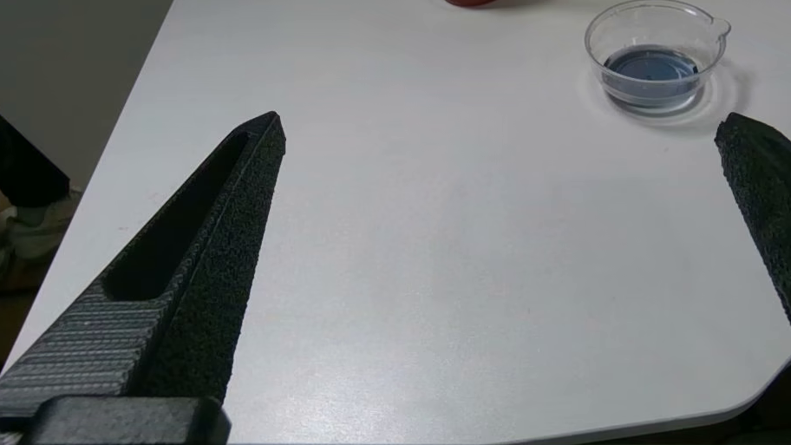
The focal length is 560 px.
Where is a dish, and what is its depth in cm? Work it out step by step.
Position in the image: (656, 11)
Edge pixels: (589, 24), (707, 78)
Span in pixels = √((707 − 589)² + (78 − 24)²) = 130 px
Physical span ≈ 8.9 cm
Depth = focal length × physical span ÷ span in pixels = 560 × 8.9 ÷ 130 = 38.3 cm
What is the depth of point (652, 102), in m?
0.367
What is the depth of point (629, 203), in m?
0.327
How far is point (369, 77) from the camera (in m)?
0.450
